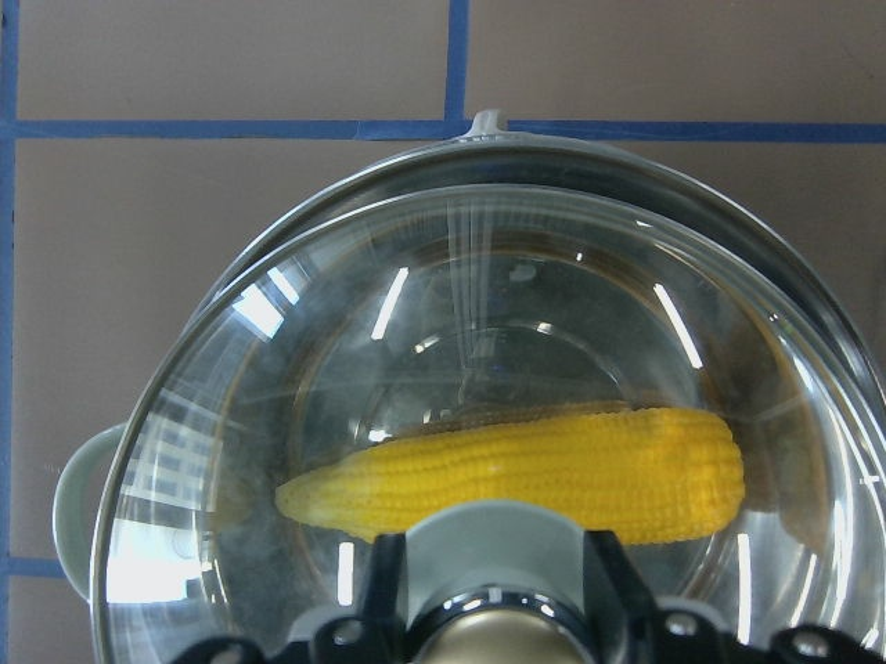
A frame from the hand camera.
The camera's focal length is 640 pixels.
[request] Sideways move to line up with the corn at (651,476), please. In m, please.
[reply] Roughly 0.061 m to the right for the corn at (651,476).
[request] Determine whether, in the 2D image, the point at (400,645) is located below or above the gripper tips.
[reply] In the 2D image, the point at (400,645) is below the gripper tips.
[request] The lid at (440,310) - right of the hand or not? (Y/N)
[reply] N
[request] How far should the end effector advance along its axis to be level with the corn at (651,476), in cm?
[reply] Around 7.1 cm forward.
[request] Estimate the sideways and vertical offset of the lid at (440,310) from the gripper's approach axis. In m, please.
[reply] To line the gripper up with the lid at (440,310) in its own frame, it should move 0.015 m to the left and 0.057 m up.
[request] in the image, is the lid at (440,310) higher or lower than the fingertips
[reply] In the image, the lid at (440,310) appears higher than the fingertips.
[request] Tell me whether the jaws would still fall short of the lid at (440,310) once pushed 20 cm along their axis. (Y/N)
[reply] N
